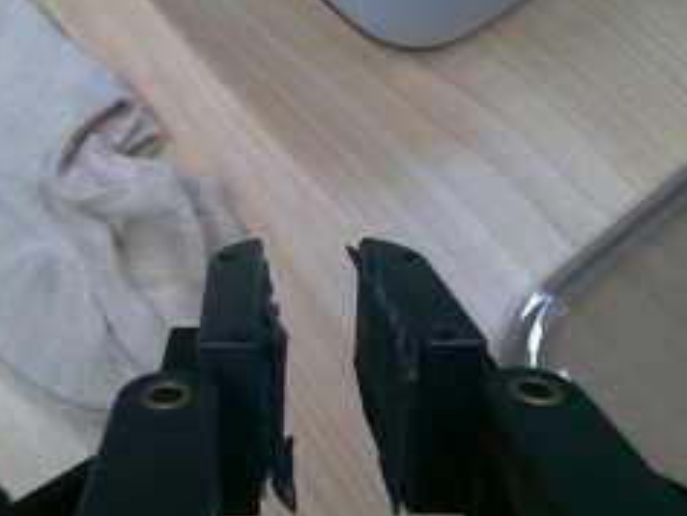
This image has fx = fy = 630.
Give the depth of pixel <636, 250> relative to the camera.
Roughly 19.1 cm from the viewpoint.
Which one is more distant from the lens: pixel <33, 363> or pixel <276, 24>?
That would be pixel <276, 24>.
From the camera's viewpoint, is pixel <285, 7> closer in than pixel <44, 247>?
Nope
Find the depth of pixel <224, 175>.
It's about 19.3 cm away.
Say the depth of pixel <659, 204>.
Depth: 19.6 cm.
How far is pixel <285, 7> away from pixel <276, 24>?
Somewhere around 0.8 cm.
